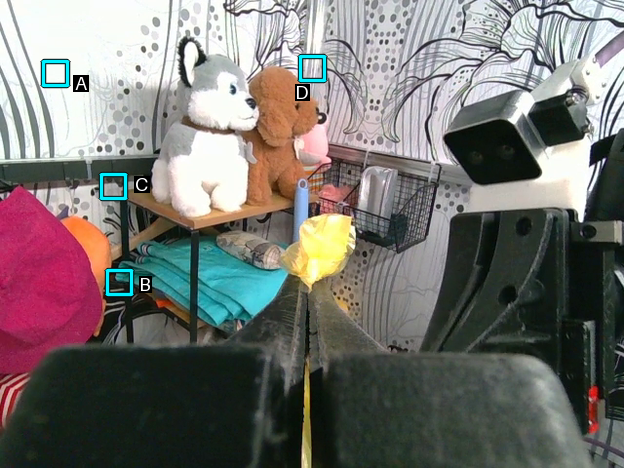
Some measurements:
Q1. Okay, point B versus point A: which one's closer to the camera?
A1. point A

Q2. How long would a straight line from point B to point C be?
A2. roughly 7 in

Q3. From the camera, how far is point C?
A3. roughly 26 in

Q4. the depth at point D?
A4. roughly 36 in

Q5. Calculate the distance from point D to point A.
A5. roughly 22 in

